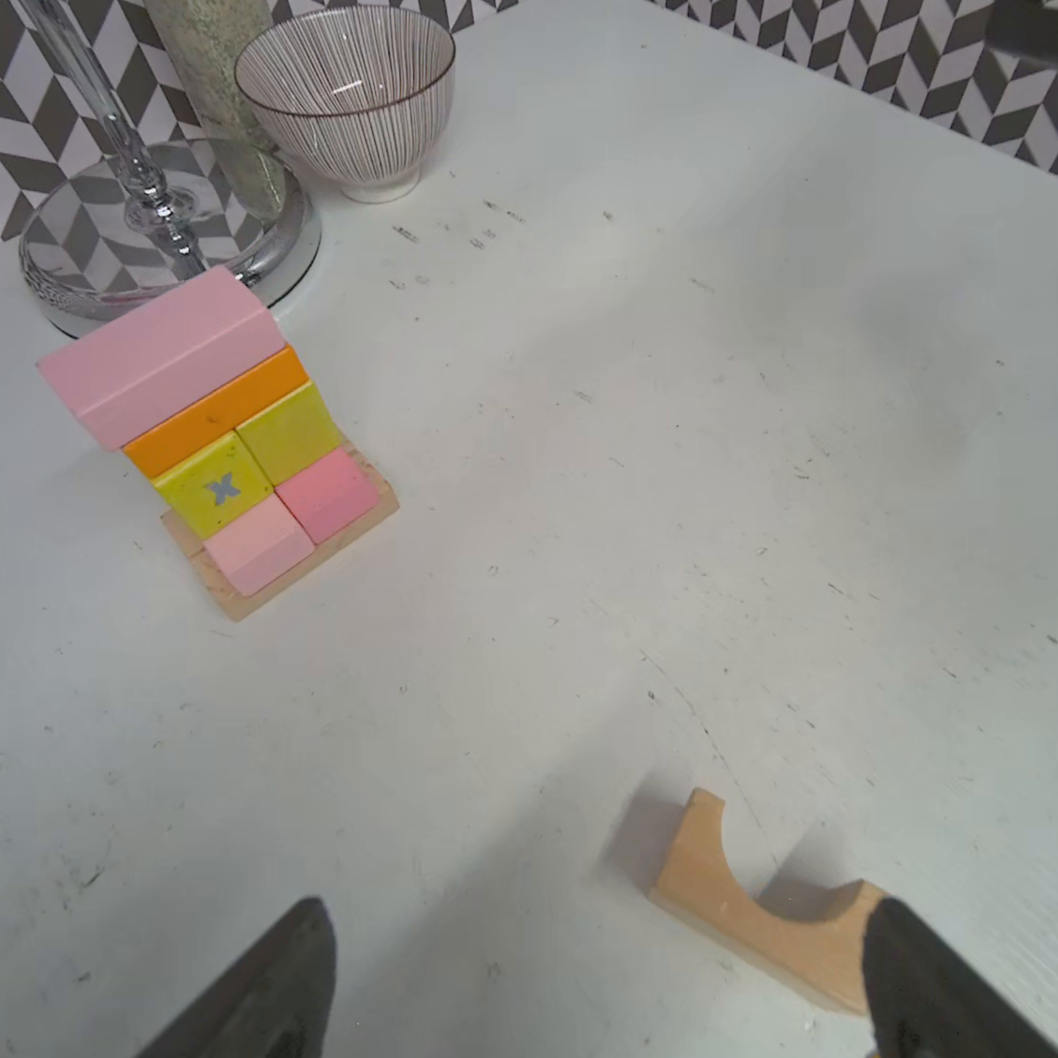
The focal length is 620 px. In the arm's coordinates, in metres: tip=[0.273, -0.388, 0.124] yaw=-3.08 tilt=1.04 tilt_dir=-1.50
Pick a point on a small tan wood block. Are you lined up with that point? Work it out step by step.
Small tan wood block: at (807, 955)
Spot straight below the gripper: (592, 978)
Error right in the picture ≈ 0.055 m
Error up in the picture ≈ 0.004 m
Picture right, in the arm's axes = (cos(yaw), sin(yaw)) = (cos(-3.08), sin(-3.08)) = (-0.998, -0.062)
Picture up, in the arm's axes = (-sin(yaw), cos(yaw)) = (0.062, -0.998)
Move = error right × picture right + error up × picture up = 0.055 × (-0.998, -0.062) + 0.004 × (0.062, -0.998) = (-0.055, -0.007) m
Goal = tip + move = (0.273, -0.388) + (-0.055, -0.007) = (0.218, -0.395) m
Distance to move = √((-0.055)² + (-0.007)²) = 0.055 m
Lined up (within 0.02 m)? 0.055 ≥ 0.02, so no
